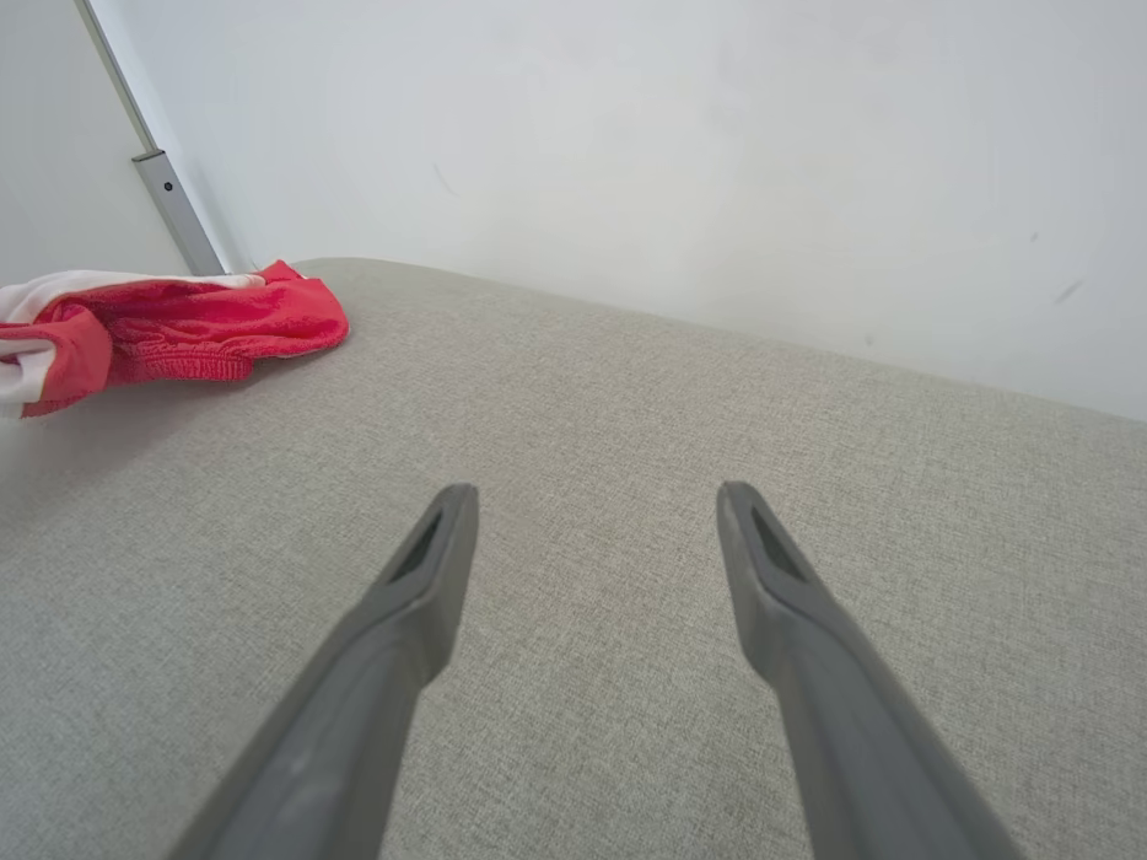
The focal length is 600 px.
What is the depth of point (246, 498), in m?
0.269
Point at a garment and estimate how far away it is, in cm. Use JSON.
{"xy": [80, 332], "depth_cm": 27.1}
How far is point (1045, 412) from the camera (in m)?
0.296
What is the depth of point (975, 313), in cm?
43.1
